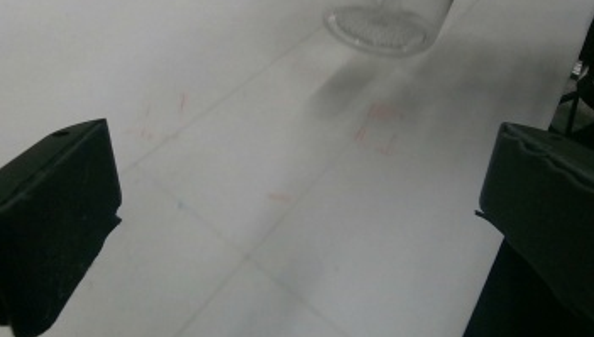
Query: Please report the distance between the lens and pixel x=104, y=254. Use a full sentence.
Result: The range from the camera to pixel x=104, y=254 is 185 mm.
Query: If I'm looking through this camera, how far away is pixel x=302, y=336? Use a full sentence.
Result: The distance between the lens and pixel x=302, y=336 is 175 mm.
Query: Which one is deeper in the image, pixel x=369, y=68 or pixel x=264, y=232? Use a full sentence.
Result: Between pixel x=264, y=232 and pixel x=369, y=68, the more distant from the lens is pixel x=369, y=68.
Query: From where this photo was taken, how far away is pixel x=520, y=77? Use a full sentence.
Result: Pixel x=520, y=77 has a depth from the camera of 328 mm.
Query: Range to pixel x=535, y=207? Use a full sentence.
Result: The camera sees pixel x=535, y=207 at a depth of 74 mm.
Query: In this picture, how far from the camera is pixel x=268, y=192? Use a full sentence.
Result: The distance between the lens and pixel x=268, y=192 is 222 mm.
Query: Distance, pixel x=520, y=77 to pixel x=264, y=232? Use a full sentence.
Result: distance from pixel x=520, y=77 to pixel x=264, y=232 is roughly 271 mm
